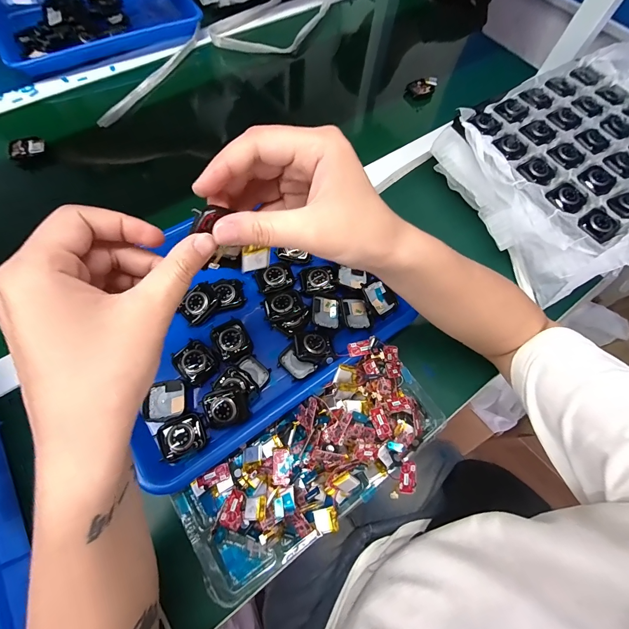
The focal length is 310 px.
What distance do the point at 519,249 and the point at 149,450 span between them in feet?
1.528

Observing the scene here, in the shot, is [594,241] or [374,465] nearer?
[374,465]

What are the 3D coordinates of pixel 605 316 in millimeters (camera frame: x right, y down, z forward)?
(650, 4, 702)

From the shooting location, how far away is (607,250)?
345 mm

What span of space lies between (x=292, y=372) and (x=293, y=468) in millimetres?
89

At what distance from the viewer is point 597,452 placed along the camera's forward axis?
210 millimetres

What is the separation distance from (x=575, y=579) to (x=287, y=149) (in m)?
0.295

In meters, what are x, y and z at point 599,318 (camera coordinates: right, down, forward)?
(0.642, 0.010, 0.707)

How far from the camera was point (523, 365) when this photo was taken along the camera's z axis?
0.918 feet

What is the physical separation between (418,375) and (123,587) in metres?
0.304

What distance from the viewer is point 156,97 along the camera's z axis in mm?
597

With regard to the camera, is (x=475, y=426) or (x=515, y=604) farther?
(x=475, y=426)

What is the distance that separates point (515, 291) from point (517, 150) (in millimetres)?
240

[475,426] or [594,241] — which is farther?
[475,426]

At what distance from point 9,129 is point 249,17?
1.891 feet

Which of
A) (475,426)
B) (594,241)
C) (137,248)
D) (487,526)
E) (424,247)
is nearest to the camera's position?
(137,248)

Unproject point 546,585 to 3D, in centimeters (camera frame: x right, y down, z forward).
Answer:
(14.1, 16.5, 19.1)

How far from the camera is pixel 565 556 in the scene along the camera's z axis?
198 millimetres

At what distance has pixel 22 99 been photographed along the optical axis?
49.5 cm

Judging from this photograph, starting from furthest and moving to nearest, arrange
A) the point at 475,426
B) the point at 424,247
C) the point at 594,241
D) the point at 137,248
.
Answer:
the point at 475,426 > the point at 594,241 > the point at 424,247 > the point at 137,248

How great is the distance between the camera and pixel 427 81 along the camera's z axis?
53.4cm

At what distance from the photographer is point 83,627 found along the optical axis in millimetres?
174

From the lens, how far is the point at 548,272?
38.8 centimetres
